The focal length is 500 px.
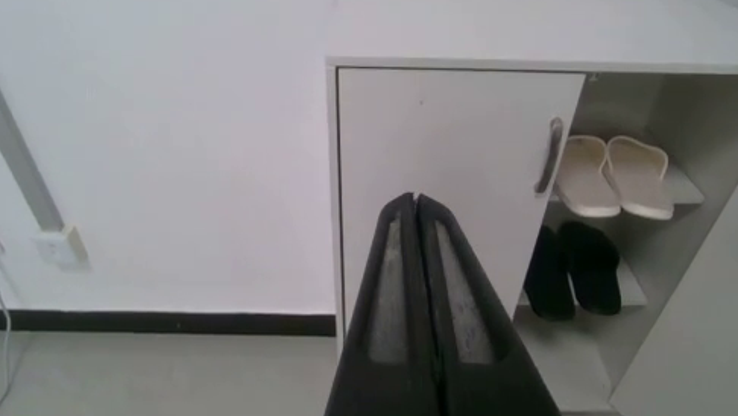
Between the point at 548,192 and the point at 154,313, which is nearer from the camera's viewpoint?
the point at 548,192

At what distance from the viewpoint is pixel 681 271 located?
722 millimetres

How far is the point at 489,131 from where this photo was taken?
0.537 metres

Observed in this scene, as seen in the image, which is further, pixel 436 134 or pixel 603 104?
pixel 603 104

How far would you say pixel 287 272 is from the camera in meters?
1.053

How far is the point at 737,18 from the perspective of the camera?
61.5 cm

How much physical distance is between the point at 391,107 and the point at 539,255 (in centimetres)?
47.2

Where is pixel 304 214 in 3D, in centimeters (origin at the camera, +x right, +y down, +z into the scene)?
(-12.5, 1.3, 95.9)

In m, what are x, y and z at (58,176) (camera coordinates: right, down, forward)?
(-0.565, -0.056, 0.913)

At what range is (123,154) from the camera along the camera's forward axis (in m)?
0.883

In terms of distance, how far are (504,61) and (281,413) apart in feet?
2.749

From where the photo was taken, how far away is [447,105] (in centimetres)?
51.8

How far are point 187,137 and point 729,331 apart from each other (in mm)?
879

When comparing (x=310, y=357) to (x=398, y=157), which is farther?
(x=310, y=357)

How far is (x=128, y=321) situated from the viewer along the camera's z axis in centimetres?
113.3

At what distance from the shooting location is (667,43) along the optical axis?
532 millimetres

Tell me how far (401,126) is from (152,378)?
0.871 metres

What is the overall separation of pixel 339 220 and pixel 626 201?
37.1 centimetres

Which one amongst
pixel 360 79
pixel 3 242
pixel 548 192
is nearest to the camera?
pixel 360 79

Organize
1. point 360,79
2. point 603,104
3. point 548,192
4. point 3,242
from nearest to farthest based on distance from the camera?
point 360,79
point 548,192
point 603,104
point 3,242

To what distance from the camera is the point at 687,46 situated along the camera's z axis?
529mm

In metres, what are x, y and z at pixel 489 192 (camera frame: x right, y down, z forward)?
(0.141, -0.019, 0.587)

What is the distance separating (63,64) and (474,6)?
629 mm
